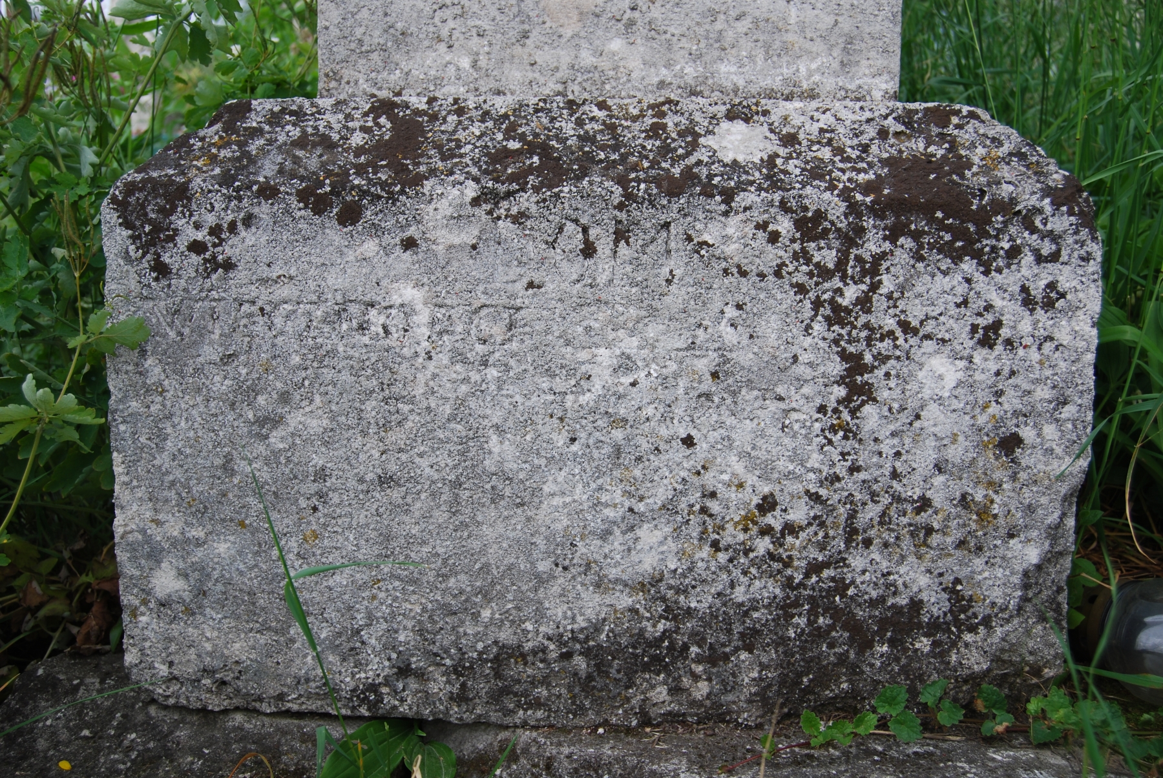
Operator: Looking at the blade of grass located at (x=293, y=596), how wide is it? A rough figure will do.
Robot: 7 millimetres.
